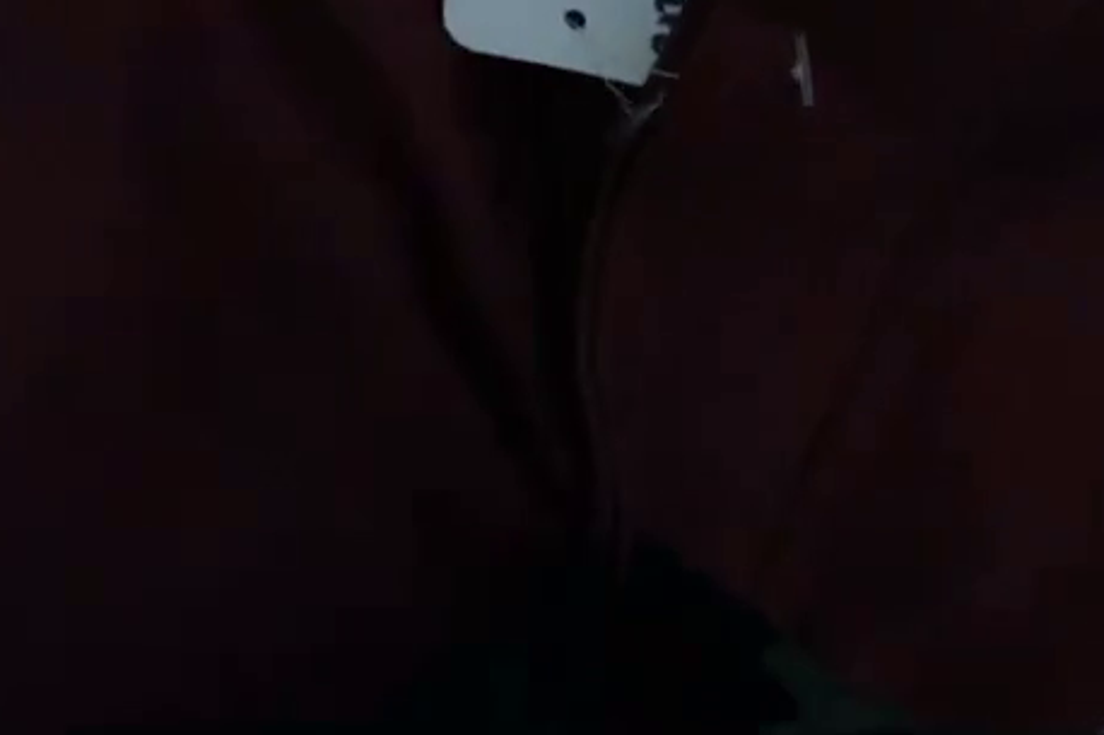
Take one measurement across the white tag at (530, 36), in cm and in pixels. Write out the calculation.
True span ≈ 3.7 cm
Edge pixels: (454, 36), (666, 36)
Span in the image = 666 - 454 = 212 px
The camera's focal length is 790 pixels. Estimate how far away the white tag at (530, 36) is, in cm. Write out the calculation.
Depth = focal length * true span / span in the image = 790 * 3.7 / 212 = 13.8 cm
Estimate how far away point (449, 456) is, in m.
0.134
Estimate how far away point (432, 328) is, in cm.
13.5
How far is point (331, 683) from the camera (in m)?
0.130
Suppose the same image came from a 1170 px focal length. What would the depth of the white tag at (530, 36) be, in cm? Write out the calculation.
Depth = focal length * true span / span in the image = 1170 * 3.7 / 212 = 20.4 cm
